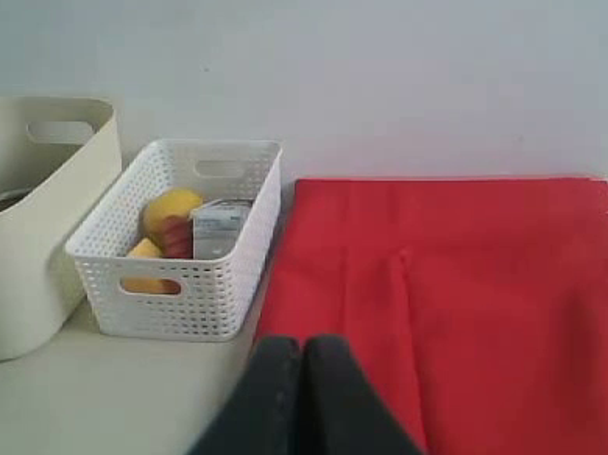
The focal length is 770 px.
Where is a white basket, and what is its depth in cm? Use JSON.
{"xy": [208, 310], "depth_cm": 63.1}
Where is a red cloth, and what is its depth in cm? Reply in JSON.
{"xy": [491, 303], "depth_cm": 64.0}
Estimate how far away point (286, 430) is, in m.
0.088
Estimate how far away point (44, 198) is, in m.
0.622
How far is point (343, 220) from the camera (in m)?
0.753
